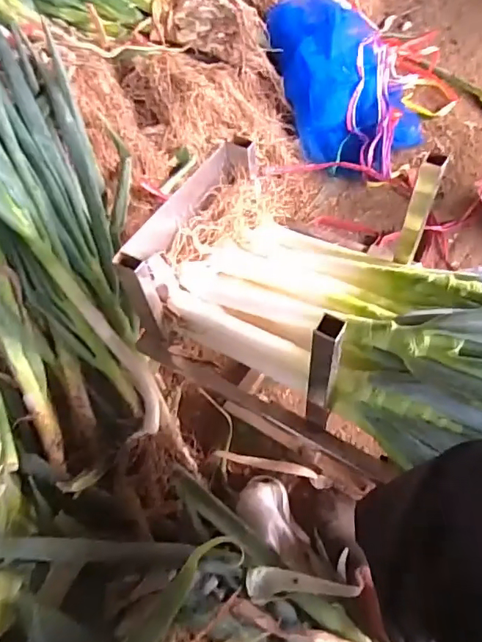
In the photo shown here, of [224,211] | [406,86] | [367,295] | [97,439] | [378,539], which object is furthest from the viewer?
[406,86]

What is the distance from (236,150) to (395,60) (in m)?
0.75

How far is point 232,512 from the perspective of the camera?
740 mm

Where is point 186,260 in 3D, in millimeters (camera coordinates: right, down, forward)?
(-78, -89, 726)

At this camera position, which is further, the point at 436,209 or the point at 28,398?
the point at 436,209

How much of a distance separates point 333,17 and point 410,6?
1.687ft

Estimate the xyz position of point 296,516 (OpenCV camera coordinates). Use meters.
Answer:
(0.088, 0.301, 0.780)

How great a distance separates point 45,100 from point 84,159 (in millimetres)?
123

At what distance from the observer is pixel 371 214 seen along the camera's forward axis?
3.513 ft

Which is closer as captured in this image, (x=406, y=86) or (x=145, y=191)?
(x=145, y=191)

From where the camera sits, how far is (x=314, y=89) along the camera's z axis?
112.4 centimetres

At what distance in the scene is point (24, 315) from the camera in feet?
2.75

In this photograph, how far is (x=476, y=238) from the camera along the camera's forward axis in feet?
3.35

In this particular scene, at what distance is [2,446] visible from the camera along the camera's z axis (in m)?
0.71

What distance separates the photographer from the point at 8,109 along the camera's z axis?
33.48 inches

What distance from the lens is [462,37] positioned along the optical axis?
4.388ft

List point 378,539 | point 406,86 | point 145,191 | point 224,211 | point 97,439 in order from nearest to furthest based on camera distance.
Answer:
1. point 378,539
2. point 224,211
3. point 97,439
4. point 145,191
5. point 406,86

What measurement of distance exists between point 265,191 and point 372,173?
0.795 feet

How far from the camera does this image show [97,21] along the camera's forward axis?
996mm

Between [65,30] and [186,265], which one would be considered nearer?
[186,265]

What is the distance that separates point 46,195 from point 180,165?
0.32 meters

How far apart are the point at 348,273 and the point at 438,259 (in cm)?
41.8

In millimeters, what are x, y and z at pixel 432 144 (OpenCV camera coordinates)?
(451, -417, 1143)
